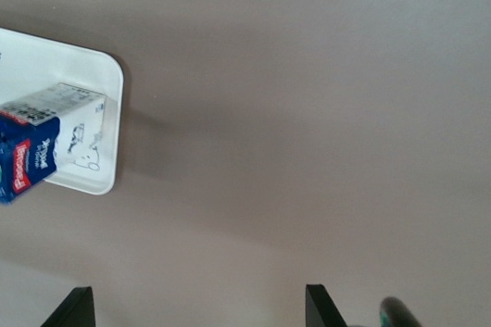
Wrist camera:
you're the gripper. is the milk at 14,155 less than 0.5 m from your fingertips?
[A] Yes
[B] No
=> [A] Yes
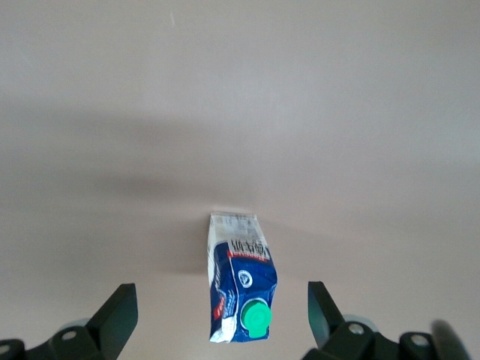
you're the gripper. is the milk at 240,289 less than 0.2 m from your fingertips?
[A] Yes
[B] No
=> [A] Yes
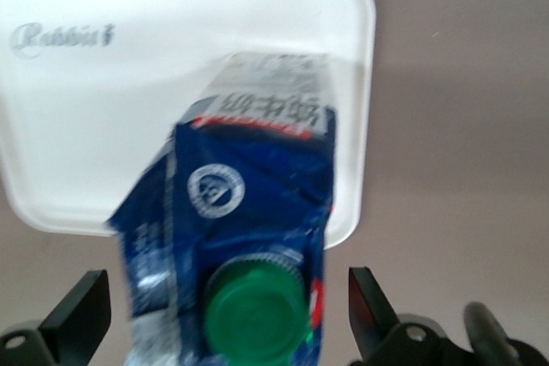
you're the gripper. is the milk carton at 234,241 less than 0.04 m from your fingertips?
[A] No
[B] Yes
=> [A] No
